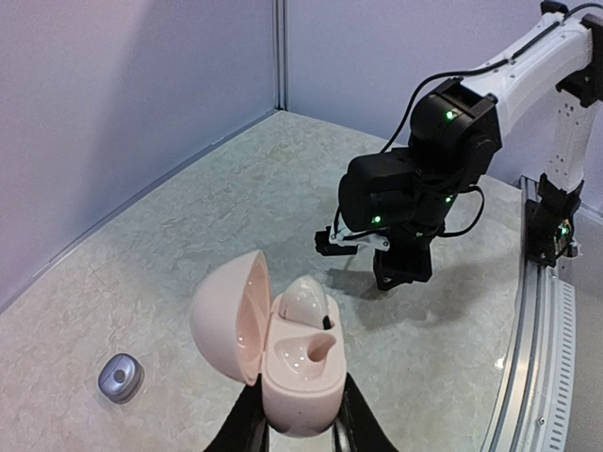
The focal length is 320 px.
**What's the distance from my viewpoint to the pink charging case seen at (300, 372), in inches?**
2.7 inches

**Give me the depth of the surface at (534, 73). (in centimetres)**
23.2 centimetres

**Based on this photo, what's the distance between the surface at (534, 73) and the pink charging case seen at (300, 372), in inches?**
13.2 inches

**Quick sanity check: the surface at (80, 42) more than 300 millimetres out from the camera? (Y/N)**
Y

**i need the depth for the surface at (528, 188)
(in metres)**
0.649 metres

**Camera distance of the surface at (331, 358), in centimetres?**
7.3 centimetres

